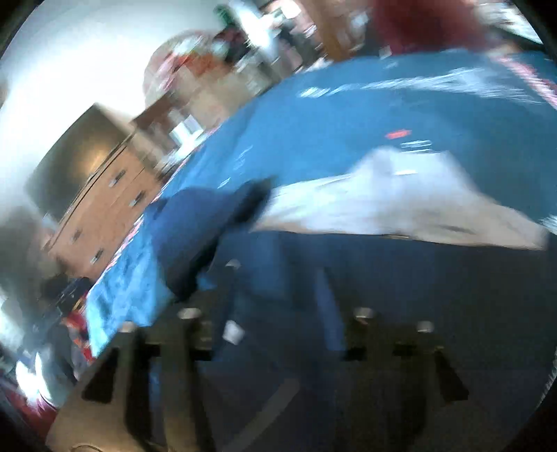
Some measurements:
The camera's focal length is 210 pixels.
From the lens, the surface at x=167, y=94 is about 1475 mm away.
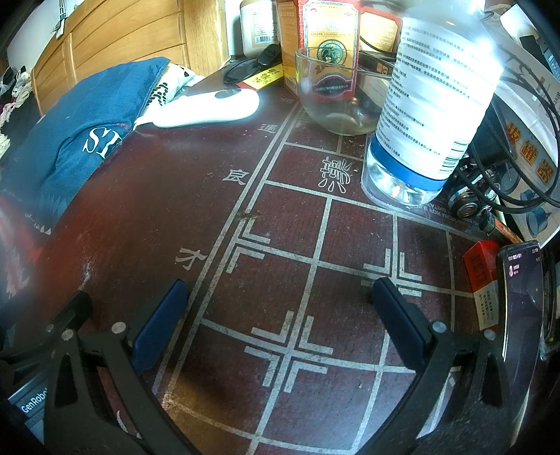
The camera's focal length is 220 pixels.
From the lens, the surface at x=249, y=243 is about 141 mm away.
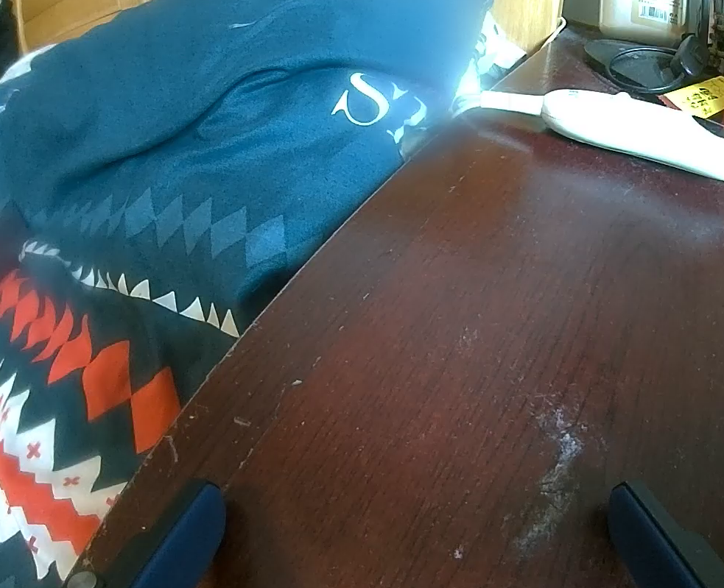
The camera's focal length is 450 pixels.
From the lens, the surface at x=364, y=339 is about 135 mm away.
